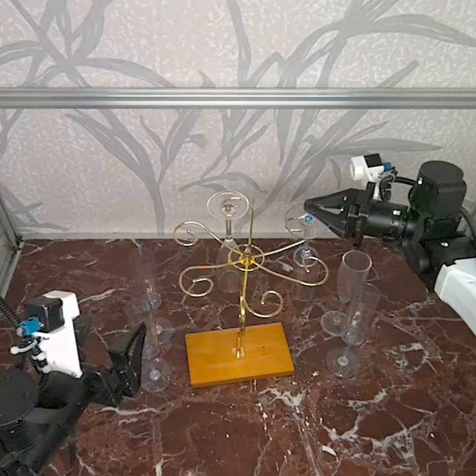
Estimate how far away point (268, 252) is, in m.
0.777
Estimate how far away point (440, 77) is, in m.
0.962
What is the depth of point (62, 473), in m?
0.859
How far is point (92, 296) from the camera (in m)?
1.118
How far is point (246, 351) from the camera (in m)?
0.998
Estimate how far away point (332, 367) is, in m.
0.994
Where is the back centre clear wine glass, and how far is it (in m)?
(227, 206), 0.812 m
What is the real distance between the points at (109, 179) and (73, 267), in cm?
23.5
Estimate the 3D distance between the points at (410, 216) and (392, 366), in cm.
41.5
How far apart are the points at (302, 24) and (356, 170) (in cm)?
32.5
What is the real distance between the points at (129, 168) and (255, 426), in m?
0.646
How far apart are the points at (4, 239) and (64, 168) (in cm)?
27.4
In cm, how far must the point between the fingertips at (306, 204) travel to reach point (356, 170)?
9.7
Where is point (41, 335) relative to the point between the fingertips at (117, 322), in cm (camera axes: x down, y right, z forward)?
0.2, -5.2, -12.5
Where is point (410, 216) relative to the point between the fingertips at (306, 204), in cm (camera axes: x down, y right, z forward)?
2.8, 14.3, -6.8
